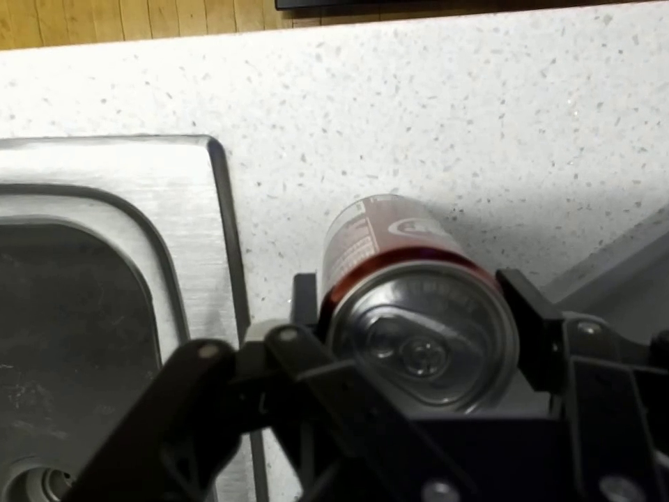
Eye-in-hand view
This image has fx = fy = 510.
- what's the gap in depth from point (460, 51) to point (79, 31)
(in cm)
- 86.1 centimetres
- depth from camera for point (92, 226)
(in cm)
- 24.9 centimetres
- Give the range difference of point (56, 242) relative to point (304, 103). (in cm)
- 14.5 centimetres
- Work out how far point (506, 252) is from the camera's viewpoint. (in cm)
- 24.3 centimetres
